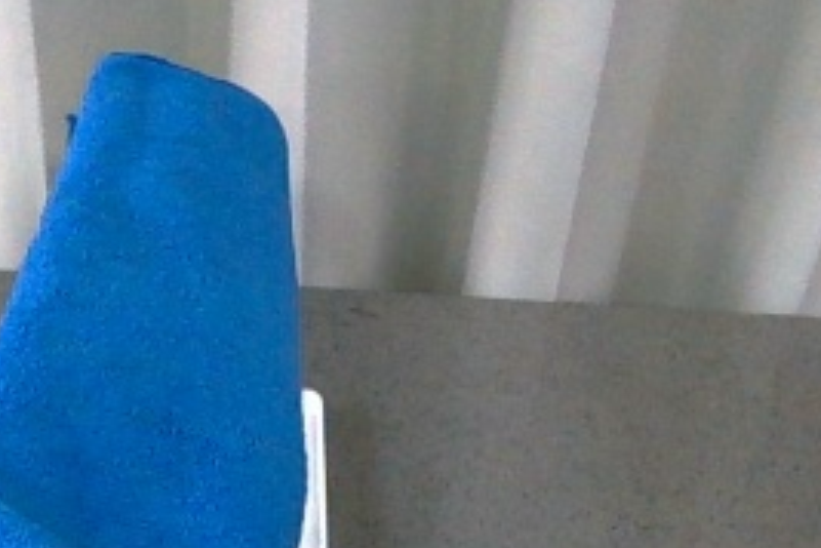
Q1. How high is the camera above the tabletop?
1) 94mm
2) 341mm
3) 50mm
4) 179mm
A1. 2)

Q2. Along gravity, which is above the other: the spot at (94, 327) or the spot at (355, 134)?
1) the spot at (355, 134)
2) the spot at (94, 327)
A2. 2)

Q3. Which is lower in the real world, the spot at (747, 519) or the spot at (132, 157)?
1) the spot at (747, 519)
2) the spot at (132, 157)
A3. 1)

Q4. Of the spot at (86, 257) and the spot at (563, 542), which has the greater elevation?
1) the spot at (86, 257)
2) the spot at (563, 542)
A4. 1)

